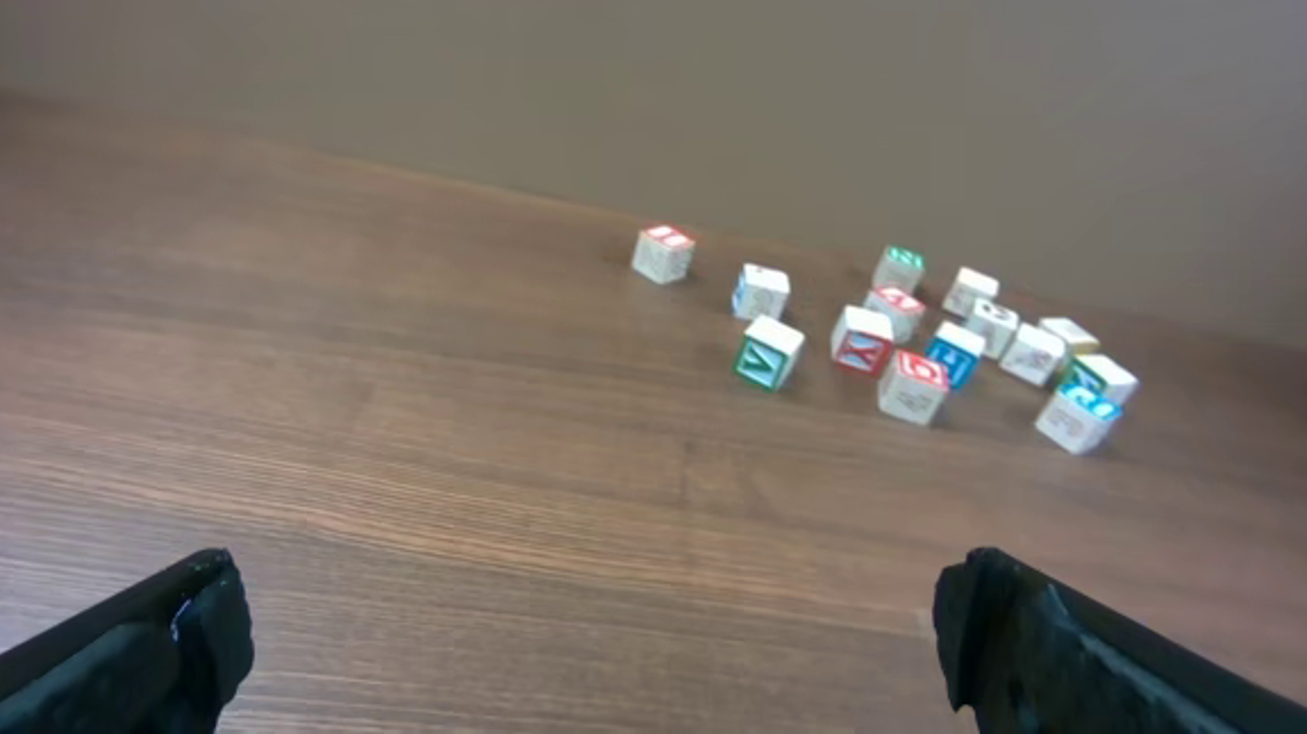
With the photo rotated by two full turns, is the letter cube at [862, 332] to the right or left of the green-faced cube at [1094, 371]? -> left
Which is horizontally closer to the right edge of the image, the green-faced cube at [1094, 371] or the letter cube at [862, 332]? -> the green-faced cube
